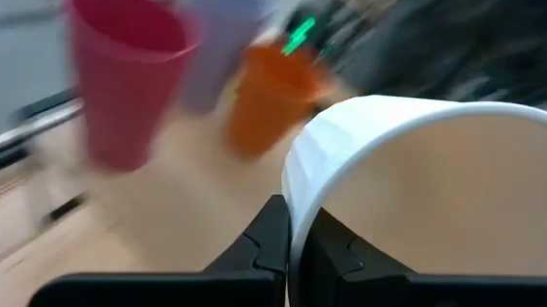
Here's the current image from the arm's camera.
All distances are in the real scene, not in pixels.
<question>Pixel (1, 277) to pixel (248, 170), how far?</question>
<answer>Roughly 0.269 m.</answer>
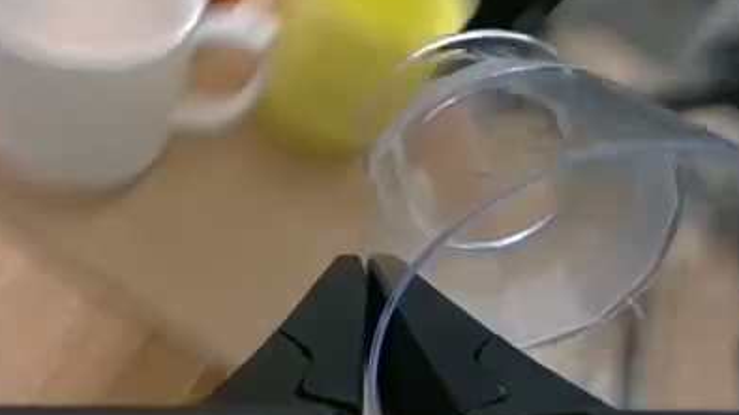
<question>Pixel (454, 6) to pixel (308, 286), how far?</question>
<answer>Roughly 0.153 m.</answer>
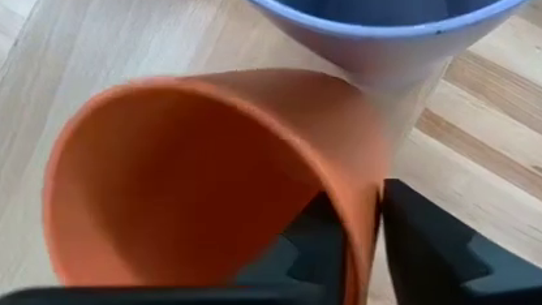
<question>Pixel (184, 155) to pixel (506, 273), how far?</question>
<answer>Roughly 0.101 m.</answer>
